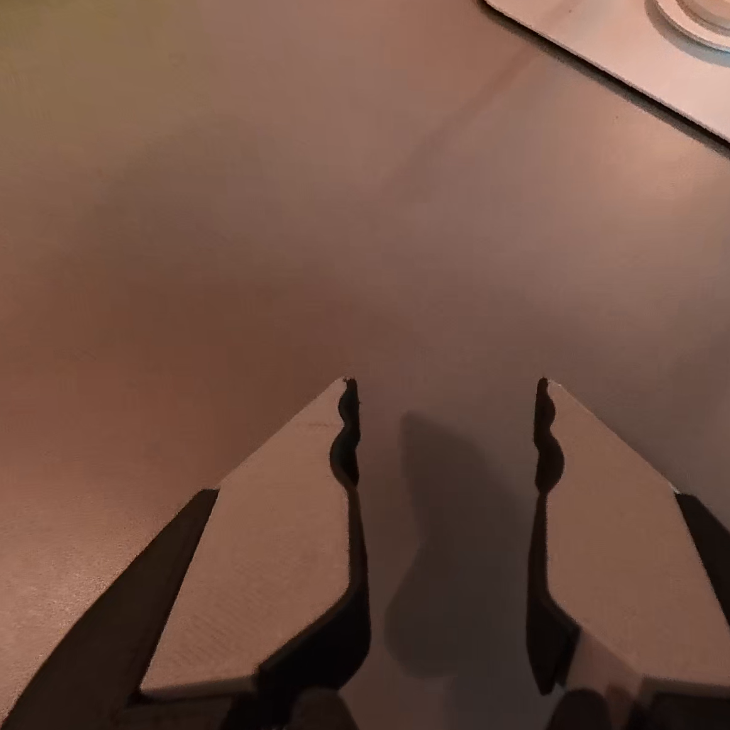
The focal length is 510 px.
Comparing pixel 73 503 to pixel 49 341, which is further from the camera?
pixel 49 341

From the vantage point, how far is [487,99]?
0.243 metres

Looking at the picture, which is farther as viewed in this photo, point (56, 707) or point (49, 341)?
point (49, 341)

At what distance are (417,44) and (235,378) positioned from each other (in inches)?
7.48

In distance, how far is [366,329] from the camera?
0.191m

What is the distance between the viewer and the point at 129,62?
274mm

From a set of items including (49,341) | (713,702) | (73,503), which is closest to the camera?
(713,702)

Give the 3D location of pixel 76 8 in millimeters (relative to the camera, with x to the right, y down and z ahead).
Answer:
(-133, -167, 296)

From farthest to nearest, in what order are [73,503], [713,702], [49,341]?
[49,341], [73,503], [713,702]

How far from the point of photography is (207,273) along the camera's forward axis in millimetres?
211

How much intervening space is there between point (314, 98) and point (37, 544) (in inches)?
8.22

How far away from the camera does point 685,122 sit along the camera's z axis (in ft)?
0.737

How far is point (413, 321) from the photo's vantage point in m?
0.191

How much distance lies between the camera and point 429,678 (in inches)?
5.24

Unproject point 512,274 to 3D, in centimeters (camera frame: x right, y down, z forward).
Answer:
(5.9, -3.4, 19.6)

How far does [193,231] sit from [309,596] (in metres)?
0.181

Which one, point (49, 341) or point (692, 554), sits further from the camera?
point (49, 341)

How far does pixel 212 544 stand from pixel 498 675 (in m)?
0.098

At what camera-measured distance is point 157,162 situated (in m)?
0.242

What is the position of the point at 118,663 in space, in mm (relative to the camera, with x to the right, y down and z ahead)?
(-30, 38, 66)

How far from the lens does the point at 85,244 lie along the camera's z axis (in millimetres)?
224

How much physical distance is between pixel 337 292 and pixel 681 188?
15.2 centimetres

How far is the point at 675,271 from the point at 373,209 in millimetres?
123
